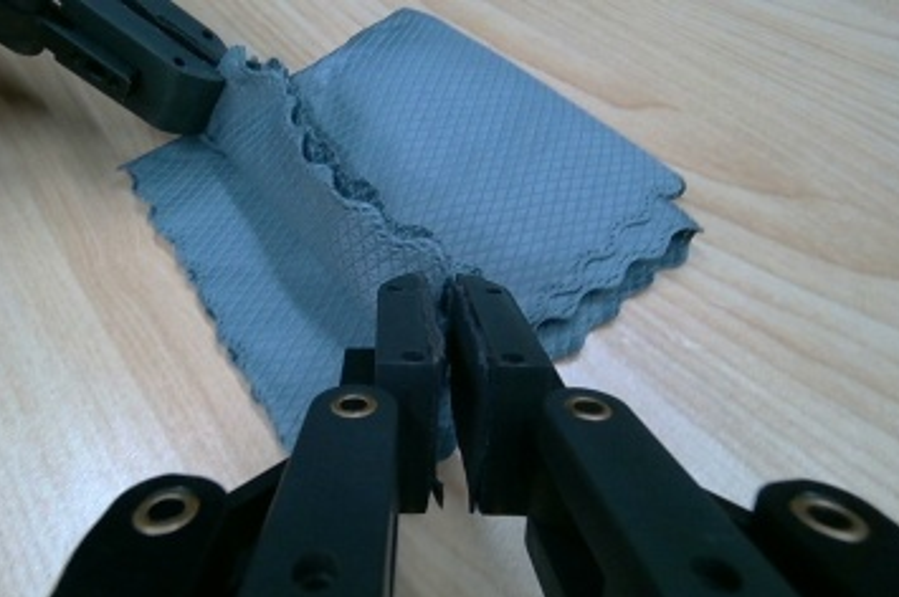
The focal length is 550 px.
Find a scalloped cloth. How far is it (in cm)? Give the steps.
Position in the image: (393, 163)
Endpoints: (188, 272), (614, 131)
Apparent size = √((614 - 188)² + (272 - 131)²) = 449 px
Actual size ≈ 12.5 cm
Distance from the camera = focal length × actual size / apparent size = 550 × 12.5 / 449 = 15.3 cm
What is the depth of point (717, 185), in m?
0.155
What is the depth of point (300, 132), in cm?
13.0
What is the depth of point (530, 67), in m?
0.190
